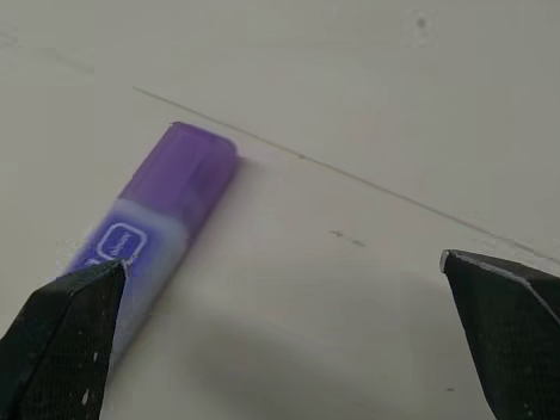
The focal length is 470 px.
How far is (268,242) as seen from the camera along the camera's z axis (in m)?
0.148

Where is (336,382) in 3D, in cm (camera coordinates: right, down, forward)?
(1.4, 4.3, 11.9)

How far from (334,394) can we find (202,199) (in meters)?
0.069

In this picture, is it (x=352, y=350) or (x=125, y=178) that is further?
(x=125, y=178)

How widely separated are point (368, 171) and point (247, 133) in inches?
1.77

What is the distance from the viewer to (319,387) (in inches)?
4.66

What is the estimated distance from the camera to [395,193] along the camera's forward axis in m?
0.159

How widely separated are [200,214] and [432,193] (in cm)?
7.6

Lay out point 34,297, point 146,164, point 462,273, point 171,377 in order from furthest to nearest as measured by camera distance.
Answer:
point 146,164
point 171,377
point 462,273
point 34,297

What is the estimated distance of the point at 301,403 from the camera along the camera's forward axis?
11.6cm

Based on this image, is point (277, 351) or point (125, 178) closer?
point (277, 351)

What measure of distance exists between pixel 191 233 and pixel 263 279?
2.6cm

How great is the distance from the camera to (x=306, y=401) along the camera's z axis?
0.381ft

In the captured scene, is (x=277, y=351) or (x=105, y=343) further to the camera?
(x=277, y=351)

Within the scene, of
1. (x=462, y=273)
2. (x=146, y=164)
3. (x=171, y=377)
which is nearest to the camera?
(x=462, y=273)

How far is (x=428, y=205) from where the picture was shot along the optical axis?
0.156 meters

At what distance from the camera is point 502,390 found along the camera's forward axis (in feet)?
0.270

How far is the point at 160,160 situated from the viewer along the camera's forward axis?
149mm

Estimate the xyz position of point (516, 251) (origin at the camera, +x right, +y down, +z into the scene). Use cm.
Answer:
(7.0, 1.2, 14.6)

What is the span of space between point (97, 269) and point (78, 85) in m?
0.122

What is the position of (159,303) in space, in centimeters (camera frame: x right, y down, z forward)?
(-3.5, 2.7, 13.5)

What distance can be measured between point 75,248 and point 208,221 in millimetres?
43

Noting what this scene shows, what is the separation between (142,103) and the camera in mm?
179
